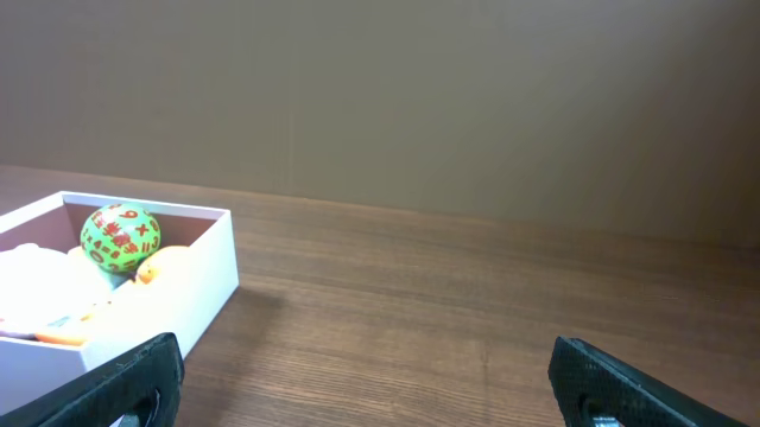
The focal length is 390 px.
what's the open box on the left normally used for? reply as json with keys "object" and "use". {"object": "open box", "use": "holding and storing things"}
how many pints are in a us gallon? 8 pints
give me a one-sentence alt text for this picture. a robot gripper hovers over a brown wooden surface with an open box of assorted items off to the left.
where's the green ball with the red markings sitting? in the white box
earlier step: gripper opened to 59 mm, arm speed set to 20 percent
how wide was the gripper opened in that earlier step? the gripper was opened to 59 mm.
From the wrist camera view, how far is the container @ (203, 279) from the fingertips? 0.29 metres.
